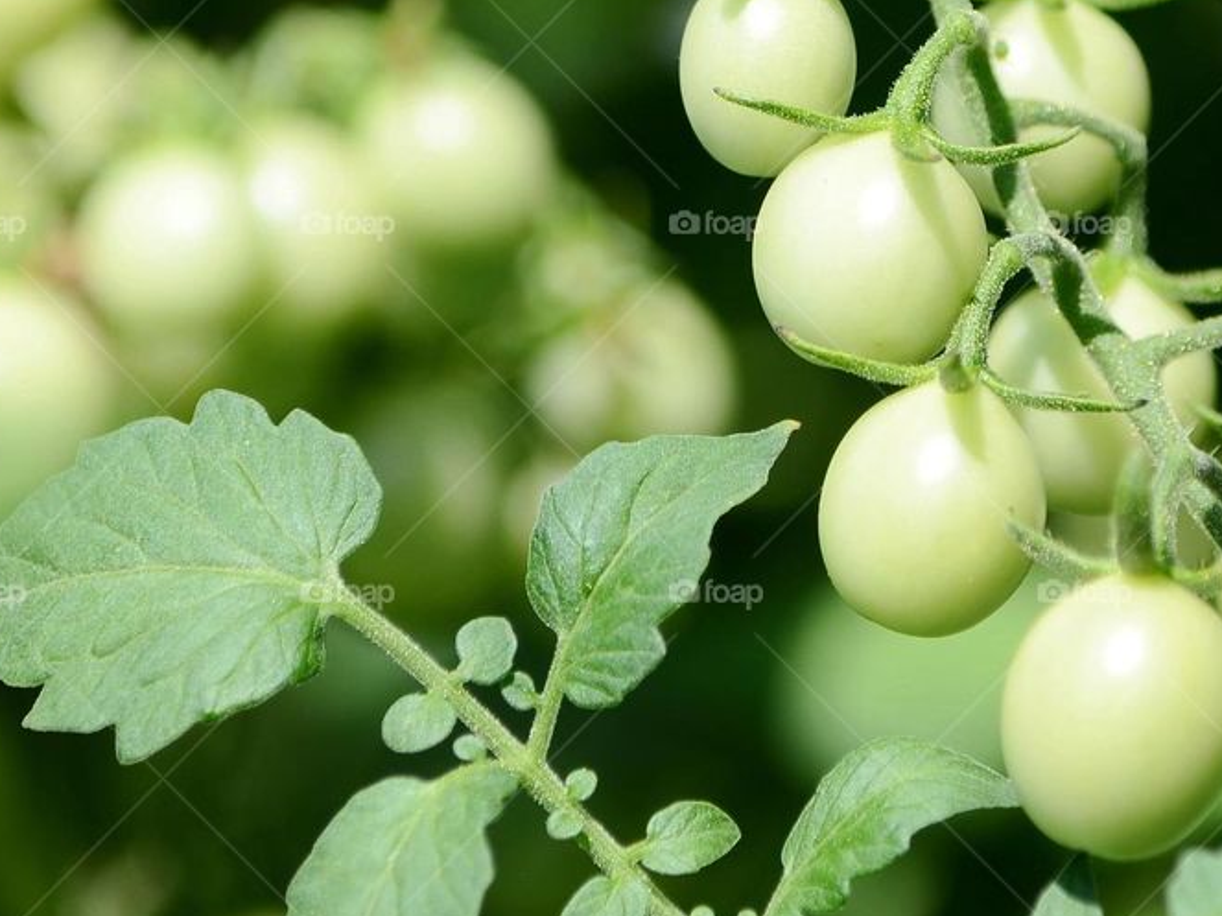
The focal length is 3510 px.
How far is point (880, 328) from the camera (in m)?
0.318
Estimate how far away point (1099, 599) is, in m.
0.314
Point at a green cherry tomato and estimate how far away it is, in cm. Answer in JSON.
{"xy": [1125, 716], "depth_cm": 31.0}
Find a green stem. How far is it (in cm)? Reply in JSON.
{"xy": [583, 826], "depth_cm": 30.9}
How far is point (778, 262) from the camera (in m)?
0.318
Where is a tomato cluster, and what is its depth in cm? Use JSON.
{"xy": [990, 421], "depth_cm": 31.5}
